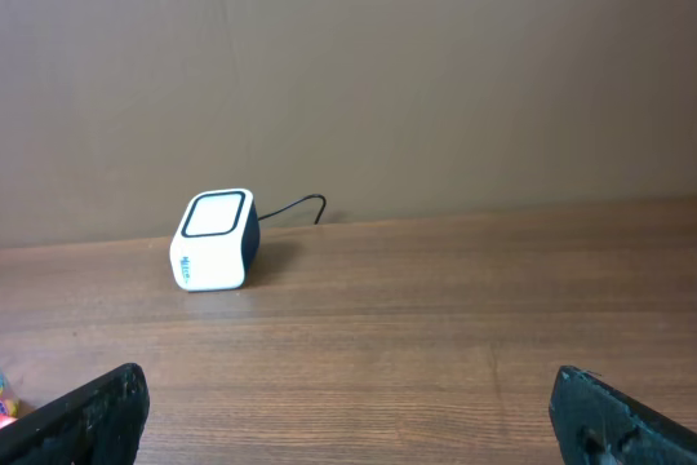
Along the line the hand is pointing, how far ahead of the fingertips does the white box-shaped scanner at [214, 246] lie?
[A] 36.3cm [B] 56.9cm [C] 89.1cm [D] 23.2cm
[A]
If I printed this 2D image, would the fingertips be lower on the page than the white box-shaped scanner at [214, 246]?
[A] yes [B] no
[A]
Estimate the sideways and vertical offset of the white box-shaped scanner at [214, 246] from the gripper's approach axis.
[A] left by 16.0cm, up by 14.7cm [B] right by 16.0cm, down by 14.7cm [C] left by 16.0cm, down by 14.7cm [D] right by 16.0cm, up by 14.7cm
[C]
